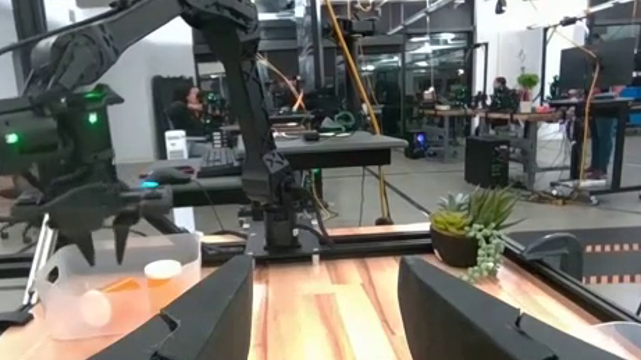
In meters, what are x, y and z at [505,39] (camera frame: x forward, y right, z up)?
(5.272, 2.065, 1.572)

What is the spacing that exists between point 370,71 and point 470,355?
547.8 cm

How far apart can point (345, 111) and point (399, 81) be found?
3996 mm

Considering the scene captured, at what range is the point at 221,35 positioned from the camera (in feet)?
2.098

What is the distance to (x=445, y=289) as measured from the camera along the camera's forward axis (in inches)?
3.41

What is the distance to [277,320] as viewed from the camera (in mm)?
554

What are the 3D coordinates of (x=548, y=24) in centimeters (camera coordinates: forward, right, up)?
(515.4, 247.8, 169.5)

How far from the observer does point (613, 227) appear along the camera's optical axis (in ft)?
11.154

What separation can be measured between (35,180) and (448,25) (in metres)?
5.507

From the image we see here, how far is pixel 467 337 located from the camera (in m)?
0.075

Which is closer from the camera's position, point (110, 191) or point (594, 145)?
point (110, 191)

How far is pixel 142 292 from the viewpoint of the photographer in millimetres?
517

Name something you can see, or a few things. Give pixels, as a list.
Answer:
- clear plastic bin [111,289]

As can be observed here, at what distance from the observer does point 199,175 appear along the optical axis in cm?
119.0

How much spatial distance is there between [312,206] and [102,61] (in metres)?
0.437

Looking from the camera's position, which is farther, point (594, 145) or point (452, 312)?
point (594, 145)

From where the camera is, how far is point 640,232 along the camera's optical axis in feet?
10.611

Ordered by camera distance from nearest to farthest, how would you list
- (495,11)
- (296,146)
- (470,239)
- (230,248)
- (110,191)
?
(110,191) → (470,239) → (230,248) → (296,146) → (495,11)
